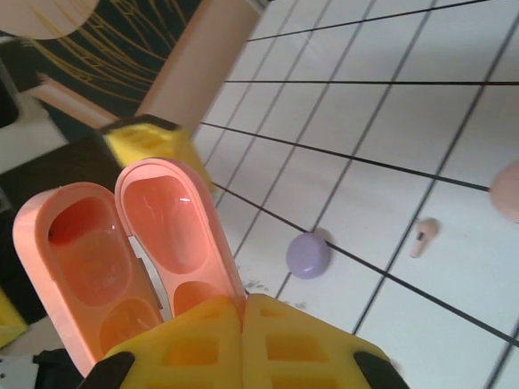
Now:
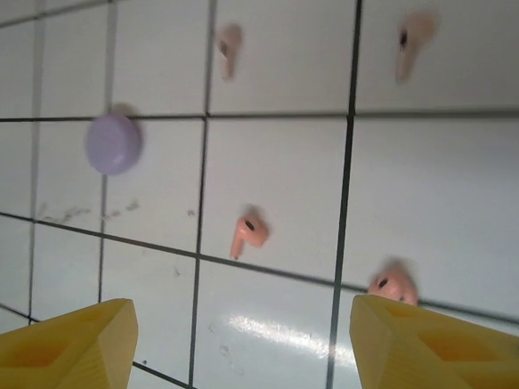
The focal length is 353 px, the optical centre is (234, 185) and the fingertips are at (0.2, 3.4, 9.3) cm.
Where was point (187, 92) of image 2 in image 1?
[378, 249]
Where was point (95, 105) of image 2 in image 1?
[307, 222]
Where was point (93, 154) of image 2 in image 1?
[291, 256]
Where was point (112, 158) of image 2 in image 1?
[304, 266]
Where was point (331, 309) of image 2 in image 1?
out of view
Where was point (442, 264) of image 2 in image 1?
out of view
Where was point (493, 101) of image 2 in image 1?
out of view
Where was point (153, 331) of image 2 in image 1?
out of view
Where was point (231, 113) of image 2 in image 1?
[407, 282]
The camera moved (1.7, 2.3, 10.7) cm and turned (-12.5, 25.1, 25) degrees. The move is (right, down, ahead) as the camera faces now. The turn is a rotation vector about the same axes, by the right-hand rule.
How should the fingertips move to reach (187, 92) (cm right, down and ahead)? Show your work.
In image 1: (378, 249)
Lens distortion: small
With the camera's turn undone = (378, 249) rotated by (12.5, -25.1, -25) degrees = (216, 141)
Shift in y = 141 − 92 = 49 px
Pixels from centre = 141 − 185 = -44 px
Depth = (focal length × move down − pixels from centre × move ahead) ÷ shift = (353 × 2.3 − (-44) × 10.7) ÷ 49 = (811.9 − (-470.8)) ÷ 49 = 1282.7 ÷ 49 = 26.2 cm
Right of the camera = (x − centre x) × depth ÷ focal length = (187 − 234) × 26.2 ÷ 353 = -3.5 cm
Down from the camera = (y − centre y) × depth ÷ focal length = (92 − 185) × 26.2 ÷ 353 = -6.9 cm
Offset = (right, down, depth) − fingertips = (-3.5, -6.9, 26.2) − (0.2, 3.4, 9.3) = (-3.7, -10.3, 16.9) cm
Between the fingers? no
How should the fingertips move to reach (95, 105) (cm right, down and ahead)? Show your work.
In image 1: (307, 222)
Lens distortion: small
With the camera's turn undone = (307, 222) rotated by (12.5, -25.1, -25) degrees = (146, 145)
Shift in x = 146 − 95 = 51 px
Pixels from centre = 146 − 234 = -88 px
Depth = (focal length × move right − pixels from centre × move ahead) ÷ shift = (353 × 1.7 − (-88) × 10.7) ÷ 51 = (600.1 − (-941.6)) ÷ 51 = 1541.7 ÷ 51 = 30.2 cm
Right of the camera = (x − centre x) × depth ÷ focal length = (95 − 234) × 30.2 ÷ 353 = -11.9 cm
Down from the camera = (y − centre y) × depth ÷ focal length = (105 − 185) × 30.2 ÷ 353 = -6.8 cm
Offset = (right, down, depth) − fingertips = (-11.9, -6.8, 30.2) − (0.2, 3.4, 9.3) = (-12.1, -10.2, 20.9) cm
Between the fingers? no
